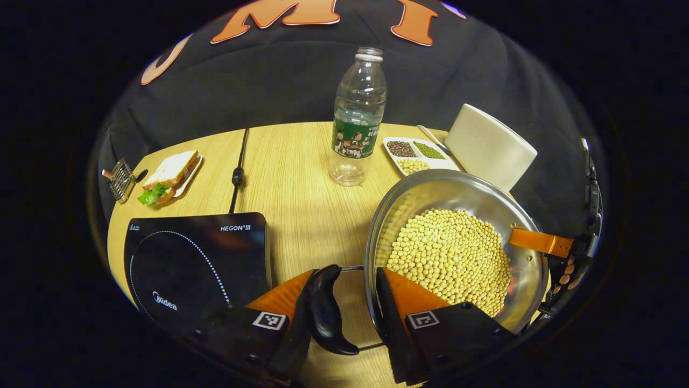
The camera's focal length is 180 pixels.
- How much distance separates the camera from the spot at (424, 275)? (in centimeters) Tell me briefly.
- Around 13.2 cm.
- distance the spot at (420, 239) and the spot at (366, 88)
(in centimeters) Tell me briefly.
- 17.8 cm or so.
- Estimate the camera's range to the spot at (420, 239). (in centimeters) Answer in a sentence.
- It's roughly 15.9 cm from the lens.
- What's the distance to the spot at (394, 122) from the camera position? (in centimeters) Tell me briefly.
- Roughly 50.2 cm from the viewpoint.
